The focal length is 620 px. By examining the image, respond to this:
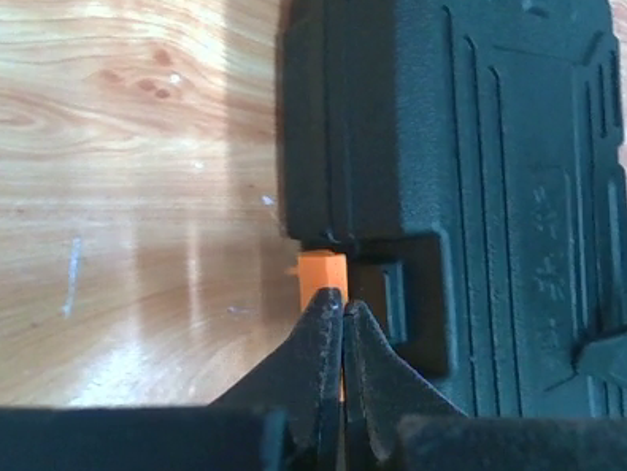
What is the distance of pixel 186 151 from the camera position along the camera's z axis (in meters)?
0.200

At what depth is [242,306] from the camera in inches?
8.36

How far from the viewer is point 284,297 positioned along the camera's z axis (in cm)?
22.4

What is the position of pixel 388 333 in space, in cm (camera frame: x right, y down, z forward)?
(2.2, 2.9, 18.4)

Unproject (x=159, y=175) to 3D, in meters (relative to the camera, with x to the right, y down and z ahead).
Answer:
(-0.047, -0.019, 0.194)

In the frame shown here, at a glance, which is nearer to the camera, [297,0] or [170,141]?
[170,141]

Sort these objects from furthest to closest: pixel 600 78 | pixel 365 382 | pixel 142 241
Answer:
1. pixel 600 78
2. pixel 142 241
3. pixel 365 382

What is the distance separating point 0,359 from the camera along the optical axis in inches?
6.50

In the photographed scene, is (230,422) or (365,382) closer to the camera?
(230,422)

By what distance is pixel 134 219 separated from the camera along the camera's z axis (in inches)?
7.44

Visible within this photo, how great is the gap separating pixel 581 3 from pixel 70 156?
194 millimetres

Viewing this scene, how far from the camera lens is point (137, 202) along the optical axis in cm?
18.9

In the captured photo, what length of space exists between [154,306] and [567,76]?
0.557 ft

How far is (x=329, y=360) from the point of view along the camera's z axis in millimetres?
100

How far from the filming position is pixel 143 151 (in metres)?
0.191

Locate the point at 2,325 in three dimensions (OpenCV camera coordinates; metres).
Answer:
(-0.081, 0.024, 0.166)

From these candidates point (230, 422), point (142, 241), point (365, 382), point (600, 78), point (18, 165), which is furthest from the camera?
point (600, 78)

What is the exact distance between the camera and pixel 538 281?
8.43 inches

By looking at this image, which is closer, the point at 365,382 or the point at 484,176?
the point at 365,382

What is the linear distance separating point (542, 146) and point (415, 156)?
0.206ft

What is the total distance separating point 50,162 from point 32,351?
0.169ft

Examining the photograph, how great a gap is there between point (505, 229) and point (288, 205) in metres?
0.075
